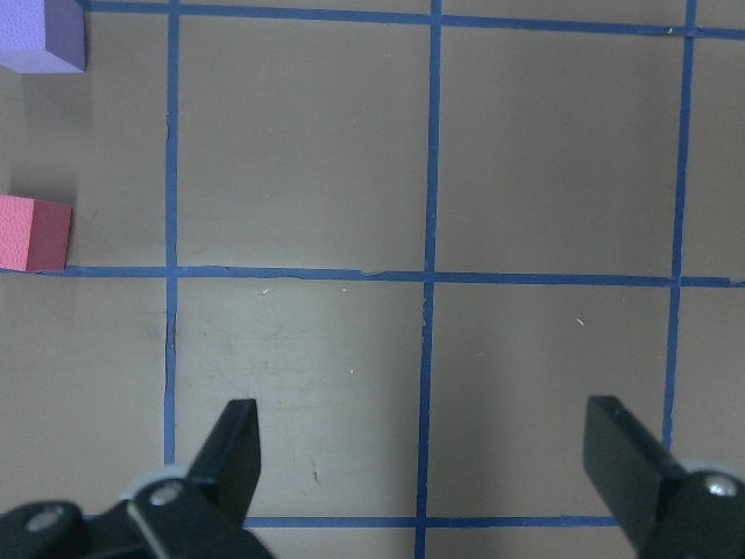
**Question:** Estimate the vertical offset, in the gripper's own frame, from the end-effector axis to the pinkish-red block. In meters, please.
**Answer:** Up 0.020 m.

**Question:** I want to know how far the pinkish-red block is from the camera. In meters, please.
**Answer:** 0.446 m.

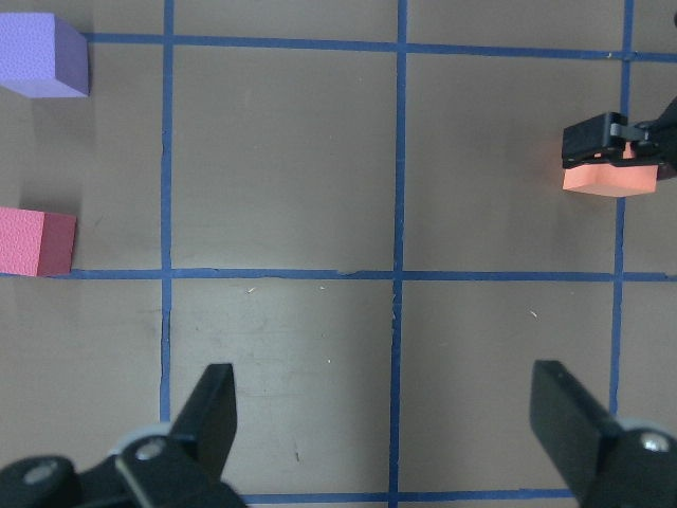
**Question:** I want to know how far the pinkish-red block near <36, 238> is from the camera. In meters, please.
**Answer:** 0.445 m.

